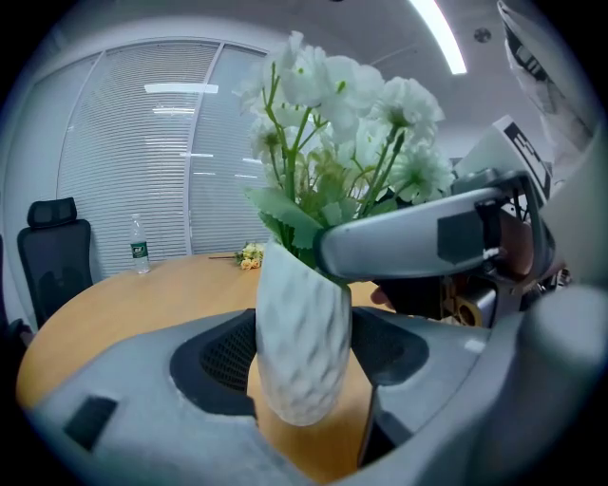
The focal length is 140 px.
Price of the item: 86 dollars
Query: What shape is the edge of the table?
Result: The edge of the table is curved.
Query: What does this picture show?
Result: A gripper is around a white vase of white flowers, with a wooden table, a bottle and an office chair behind it.
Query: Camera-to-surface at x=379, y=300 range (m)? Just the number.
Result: 0.103
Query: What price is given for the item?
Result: 86 dollars
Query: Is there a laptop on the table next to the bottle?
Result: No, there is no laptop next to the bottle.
